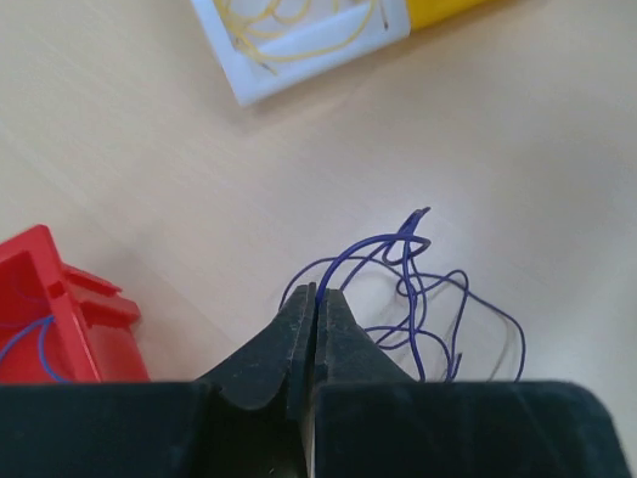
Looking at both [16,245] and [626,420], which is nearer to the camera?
[16,245]

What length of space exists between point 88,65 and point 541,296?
1.127 feet

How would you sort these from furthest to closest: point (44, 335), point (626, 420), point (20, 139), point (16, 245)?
1. point (20, 139)
2. point (44, 335)
3. point (626, 420)
4. point (16, 245)

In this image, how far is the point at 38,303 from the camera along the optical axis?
269mm

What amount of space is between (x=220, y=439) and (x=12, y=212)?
334mm

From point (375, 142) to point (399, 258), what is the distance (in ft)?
0.260

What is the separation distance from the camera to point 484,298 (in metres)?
0.275

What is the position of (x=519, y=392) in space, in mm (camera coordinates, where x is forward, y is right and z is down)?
(33, 14, 11)

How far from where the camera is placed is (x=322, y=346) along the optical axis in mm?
96

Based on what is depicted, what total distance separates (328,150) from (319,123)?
2.1 centimetres

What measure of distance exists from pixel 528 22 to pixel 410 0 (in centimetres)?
10.0

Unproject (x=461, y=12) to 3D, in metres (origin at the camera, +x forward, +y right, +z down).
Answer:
(0.337, 0.103, -0.162)

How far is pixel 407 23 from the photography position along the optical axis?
29.8 centimetres

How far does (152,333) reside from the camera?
28.4cm

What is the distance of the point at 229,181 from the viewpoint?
12.21 inches

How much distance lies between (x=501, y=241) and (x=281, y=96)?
0.174 meters

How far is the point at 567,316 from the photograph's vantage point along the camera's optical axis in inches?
10.56

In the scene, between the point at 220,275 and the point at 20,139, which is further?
the point at 20,139

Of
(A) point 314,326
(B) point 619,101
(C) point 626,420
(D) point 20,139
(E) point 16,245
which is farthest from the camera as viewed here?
(D) point 20,139

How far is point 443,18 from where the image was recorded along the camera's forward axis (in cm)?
33.6

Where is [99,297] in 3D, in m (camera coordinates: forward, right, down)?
(0.241, -0.110, 0.029)

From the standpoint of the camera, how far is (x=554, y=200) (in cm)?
29.0

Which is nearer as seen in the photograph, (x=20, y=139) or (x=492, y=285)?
(x=492, y=285)
